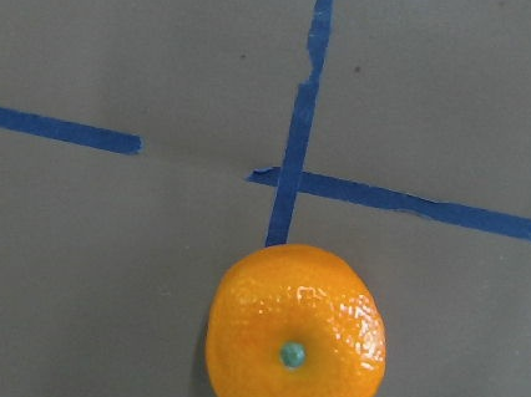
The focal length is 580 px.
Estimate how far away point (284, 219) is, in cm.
27.1
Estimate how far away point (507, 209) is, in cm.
26.7
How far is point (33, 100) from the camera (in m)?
0.28
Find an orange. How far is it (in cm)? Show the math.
Pixel: (296, 339)
Edge pixels: (207, 334), (383, 334)
Span in pixels = 383 - 207 = 176 px
True span ~ 6.8 cm
Depth = focal length * true span / span in pixels = 580 * 6.8 / 176 = 22.4 cm
